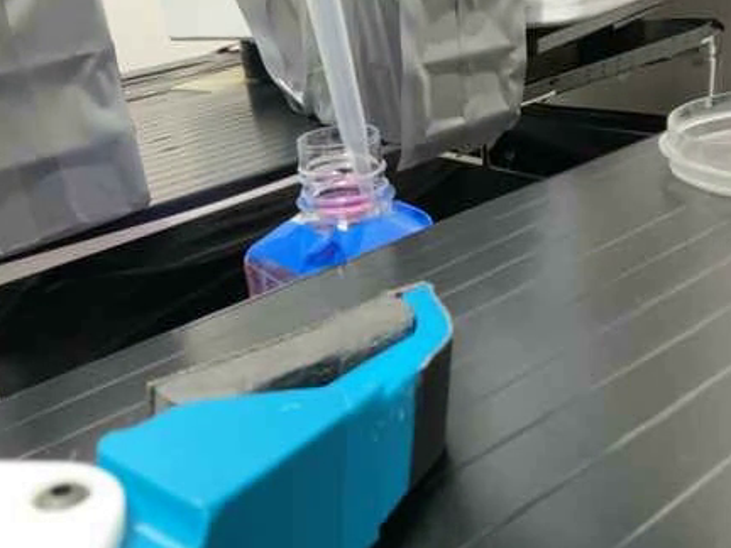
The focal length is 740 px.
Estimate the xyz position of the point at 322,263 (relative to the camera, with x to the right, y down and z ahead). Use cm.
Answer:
(-1.7, -0.4, 28.1)

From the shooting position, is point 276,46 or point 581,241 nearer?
point 581,241

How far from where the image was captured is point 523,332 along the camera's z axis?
208mm

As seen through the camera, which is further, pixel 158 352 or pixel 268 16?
pixel 268 16

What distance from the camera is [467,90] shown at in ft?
1.313

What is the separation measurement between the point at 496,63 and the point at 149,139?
235mm

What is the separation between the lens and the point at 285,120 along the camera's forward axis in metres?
0.490

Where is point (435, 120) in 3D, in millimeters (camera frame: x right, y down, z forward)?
(37, -82, 391)

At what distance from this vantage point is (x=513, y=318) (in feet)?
0.706

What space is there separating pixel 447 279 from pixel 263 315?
61mm

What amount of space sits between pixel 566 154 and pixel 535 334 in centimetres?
60.0

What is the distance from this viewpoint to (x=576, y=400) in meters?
0.178

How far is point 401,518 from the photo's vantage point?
15.0 cm

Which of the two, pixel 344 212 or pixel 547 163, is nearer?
pixel 344 212

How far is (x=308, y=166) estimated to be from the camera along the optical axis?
0.996ft

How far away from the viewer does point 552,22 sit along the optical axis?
16.65 inches

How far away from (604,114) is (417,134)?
412 millimetres

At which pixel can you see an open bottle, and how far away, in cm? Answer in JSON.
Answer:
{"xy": [337, 222], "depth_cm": 29.9}
